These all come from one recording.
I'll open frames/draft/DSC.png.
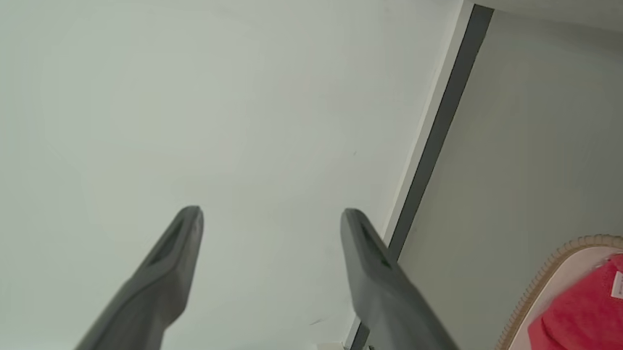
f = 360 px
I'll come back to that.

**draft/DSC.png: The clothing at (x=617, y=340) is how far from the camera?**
0.345 metres

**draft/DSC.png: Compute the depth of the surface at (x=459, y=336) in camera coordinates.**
0.714 metres

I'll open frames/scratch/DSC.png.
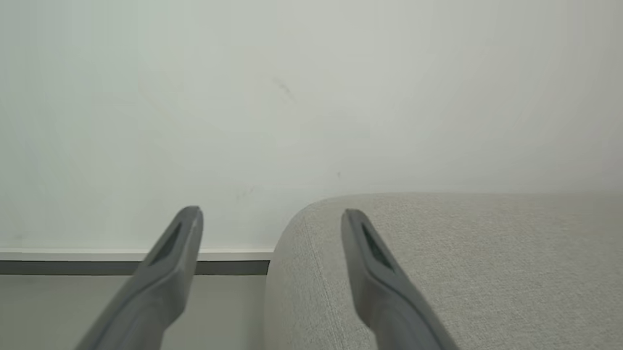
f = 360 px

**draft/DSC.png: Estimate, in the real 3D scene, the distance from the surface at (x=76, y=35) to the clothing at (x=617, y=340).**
0.822 metres

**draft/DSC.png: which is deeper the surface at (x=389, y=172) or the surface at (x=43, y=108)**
the surface at (x=389, y=172)

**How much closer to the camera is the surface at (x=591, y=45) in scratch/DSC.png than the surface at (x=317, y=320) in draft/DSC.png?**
0.313 metres

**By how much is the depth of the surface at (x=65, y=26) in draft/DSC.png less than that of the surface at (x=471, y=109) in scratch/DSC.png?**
0.185 metres

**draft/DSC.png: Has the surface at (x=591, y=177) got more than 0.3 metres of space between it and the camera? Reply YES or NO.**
YES

